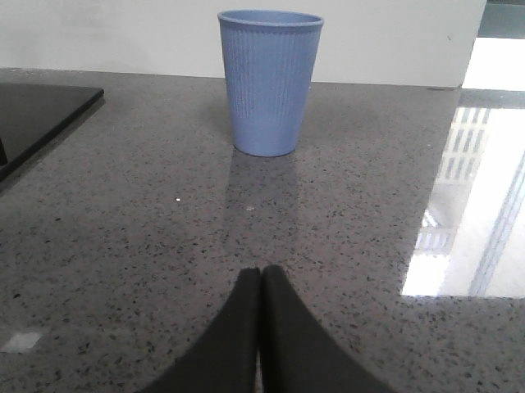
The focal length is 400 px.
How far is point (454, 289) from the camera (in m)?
0.22
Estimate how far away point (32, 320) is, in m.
0.18
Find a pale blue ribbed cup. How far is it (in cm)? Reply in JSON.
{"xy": [268, 45], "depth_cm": 28.1}
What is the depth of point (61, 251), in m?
0.22
